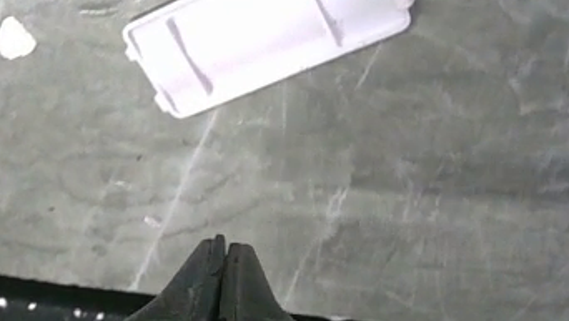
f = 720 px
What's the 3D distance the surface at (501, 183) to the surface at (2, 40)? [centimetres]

The distance is about 12 centimetres.

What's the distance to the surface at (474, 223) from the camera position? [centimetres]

It's 17 centimetres away.

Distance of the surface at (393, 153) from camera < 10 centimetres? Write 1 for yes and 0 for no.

0

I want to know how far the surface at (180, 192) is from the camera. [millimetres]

Somewhere near 174 millimetres.

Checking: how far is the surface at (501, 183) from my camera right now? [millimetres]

162 millimetres or so.

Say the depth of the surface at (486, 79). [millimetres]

The surface at (486, 79) sits about 148 millimetres away.

